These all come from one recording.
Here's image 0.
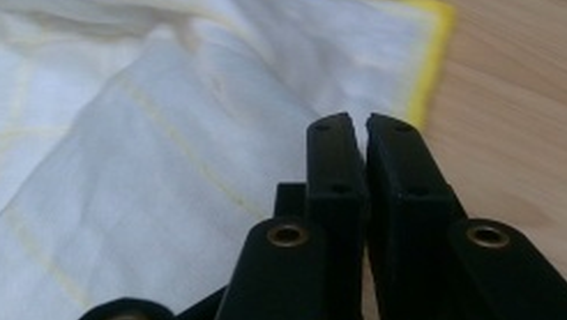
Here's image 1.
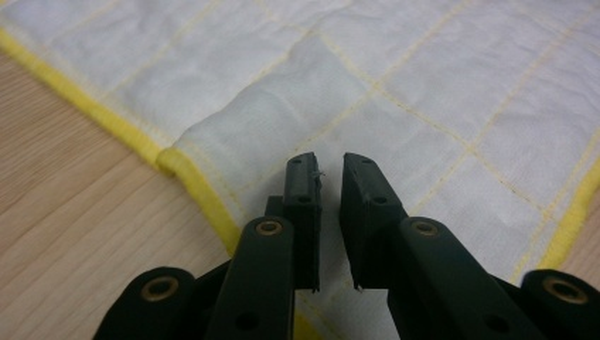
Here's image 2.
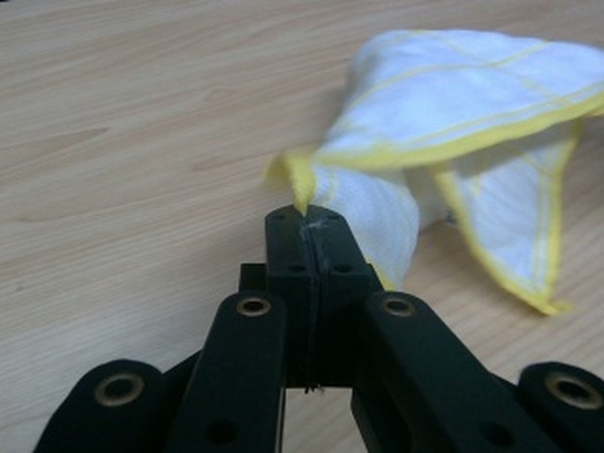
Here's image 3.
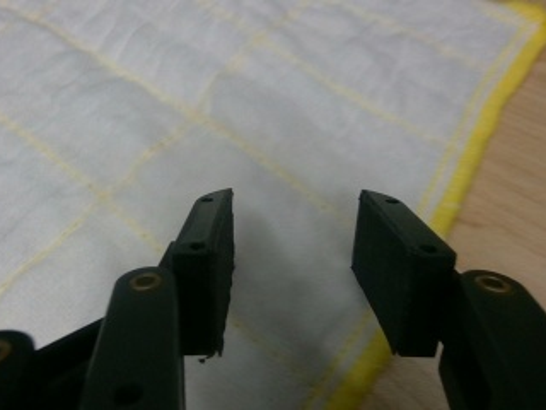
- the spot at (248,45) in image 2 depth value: 307 mm
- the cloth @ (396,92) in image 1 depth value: 136 mm
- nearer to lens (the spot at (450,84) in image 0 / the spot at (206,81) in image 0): The spot at (206,81) in image 0
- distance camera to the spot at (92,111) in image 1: 131 mm
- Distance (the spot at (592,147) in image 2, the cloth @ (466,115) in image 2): 139 mm
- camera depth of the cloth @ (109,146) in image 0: 161 mm
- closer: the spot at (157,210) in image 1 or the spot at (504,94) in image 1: The spot at (157,210) in image 1
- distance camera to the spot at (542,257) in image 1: 105 mm
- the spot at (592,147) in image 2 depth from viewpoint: 265 mm
